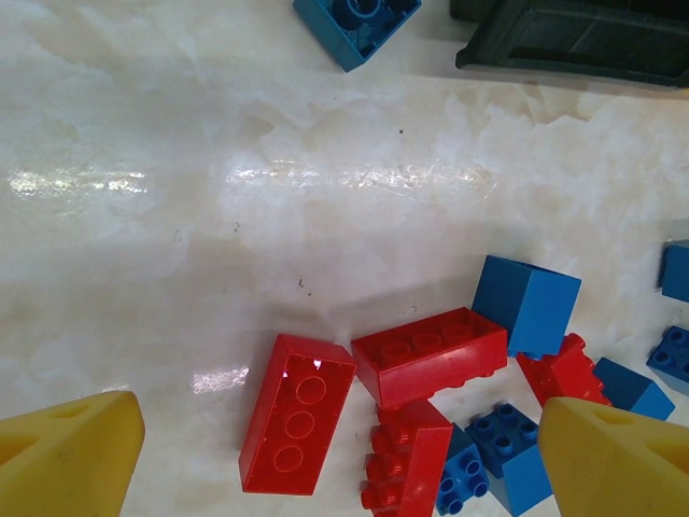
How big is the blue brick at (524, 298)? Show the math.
Actual size ≈ 4.1 cm
Opposite edges: (508, 354), (534, 266)
Apparent size = √((534 − 508)² + (354 − 266)²) = 92 px
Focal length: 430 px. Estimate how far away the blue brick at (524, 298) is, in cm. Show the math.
Distance from the camera = focal length × actual size / apparent size = 430 × 4.1 / 92 = 19.2 cm
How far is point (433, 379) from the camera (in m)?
0.182
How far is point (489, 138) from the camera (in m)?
0.200
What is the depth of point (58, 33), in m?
0.139
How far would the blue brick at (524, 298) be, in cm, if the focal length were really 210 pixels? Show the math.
Distance from the camera = focal length × actual size / apparent size = 210 × 4.1 / 92 = 9.4 cm
